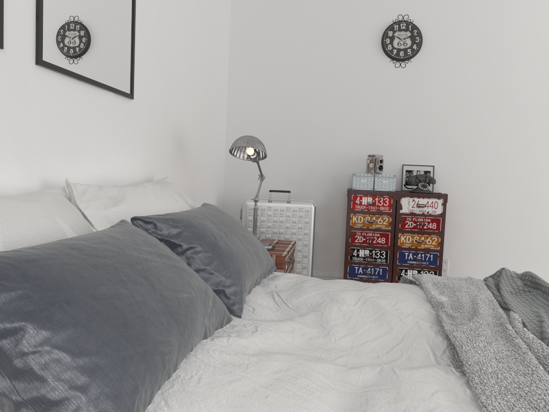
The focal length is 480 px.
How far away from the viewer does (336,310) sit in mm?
1707

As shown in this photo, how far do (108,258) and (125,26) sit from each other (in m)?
1.48

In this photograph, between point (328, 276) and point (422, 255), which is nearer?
point (422, 255)

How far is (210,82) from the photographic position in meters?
3.60

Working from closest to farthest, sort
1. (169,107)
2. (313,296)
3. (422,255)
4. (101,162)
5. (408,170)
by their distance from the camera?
(313,296) < (101,162) < (169,107) < (422,255) < (408,170)

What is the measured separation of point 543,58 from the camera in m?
3.74

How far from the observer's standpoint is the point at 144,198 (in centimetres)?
182

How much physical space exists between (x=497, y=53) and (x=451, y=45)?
0.36 metres

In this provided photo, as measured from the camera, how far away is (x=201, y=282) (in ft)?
4.42

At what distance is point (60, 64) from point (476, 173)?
325cm

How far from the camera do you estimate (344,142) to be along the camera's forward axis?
13.1 ft

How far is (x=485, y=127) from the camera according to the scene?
151 inches

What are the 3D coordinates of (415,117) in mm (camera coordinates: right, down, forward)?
(1155, -724, 3902)

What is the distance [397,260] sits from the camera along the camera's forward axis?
3713 mm

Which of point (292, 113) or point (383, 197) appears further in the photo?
point (292, 113)

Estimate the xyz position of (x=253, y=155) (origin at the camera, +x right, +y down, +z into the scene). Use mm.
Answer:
(-126, -307, 2907)

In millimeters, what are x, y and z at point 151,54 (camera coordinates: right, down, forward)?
(-644, -792, 2487)

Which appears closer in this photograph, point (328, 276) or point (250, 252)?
point (250, 252)

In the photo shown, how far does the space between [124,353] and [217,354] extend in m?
0.33

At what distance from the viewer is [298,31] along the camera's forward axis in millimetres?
3990

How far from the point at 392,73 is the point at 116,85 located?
8.26 feet

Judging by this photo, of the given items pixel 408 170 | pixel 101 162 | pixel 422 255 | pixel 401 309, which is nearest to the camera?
pixel 401 309

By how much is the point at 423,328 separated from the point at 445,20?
3.05m
